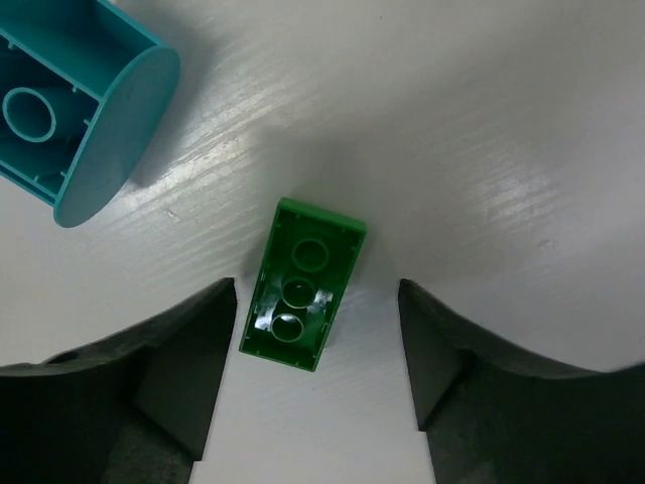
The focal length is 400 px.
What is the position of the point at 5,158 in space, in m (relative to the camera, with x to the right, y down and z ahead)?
(-0.084, -0.021, 0.100)

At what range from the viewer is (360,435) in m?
0.18

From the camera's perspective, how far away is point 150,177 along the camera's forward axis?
0.471 ft

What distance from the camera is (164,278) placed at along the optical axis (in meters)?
0.16

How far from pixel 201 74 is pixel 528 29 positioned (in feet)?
0.34

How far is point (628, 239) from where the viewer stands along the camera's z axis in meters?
0.14

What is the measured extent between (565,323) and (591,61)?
0.317 ft

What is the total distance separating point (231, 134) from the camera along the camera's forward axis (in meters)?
0.14

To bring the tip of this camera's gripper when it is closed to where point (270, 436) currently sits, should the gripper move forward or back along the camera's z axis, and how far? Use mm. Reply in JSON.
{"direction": "forward", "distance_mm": 38}

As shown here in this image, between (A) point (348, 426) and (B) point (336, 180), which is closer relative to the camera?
(B) point (336, 180)

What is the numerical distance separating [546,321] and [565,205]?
48mm

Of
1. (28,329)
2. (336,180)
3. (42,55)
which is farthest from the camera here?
(28,329)

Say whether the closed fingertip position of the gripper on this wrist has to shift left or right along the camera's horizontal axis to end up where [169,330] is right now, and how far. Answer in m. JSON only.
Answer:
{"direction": "left", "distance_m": 0.033}

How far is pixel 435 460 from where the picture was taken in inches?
3.82

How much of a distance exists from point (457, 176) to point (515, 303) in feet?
0.19

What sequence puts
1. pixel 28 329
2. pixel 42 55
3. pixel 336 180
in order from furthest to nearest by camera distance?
pixel 28 329, pixel 336 180, pixel 42 55

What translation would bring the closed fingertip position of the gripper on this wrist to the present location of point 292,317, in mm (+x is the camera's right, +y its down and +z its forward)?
(-9, 11, 4)

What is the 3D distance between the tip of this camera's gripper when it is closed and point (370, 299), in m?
0.02

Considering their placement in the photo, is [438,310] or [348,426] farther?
[348,426]

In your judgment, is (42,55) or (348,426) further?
(348,426)

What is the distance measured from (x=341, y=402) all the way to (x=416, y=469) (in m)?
0.06

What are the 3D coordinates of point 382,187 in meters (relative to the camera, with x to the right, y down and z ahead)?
(0.018, -0.018, 0.141)

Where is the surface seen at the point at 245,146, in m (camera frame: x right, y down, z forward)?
(-0.030, -0.032, 0.138)

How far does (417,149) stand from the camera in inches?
5.33

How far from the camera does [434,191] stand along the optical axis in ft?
0.46

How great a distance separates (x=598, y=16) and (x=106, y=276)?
0.20 m

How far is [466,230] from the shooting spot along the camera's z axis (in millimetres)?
145
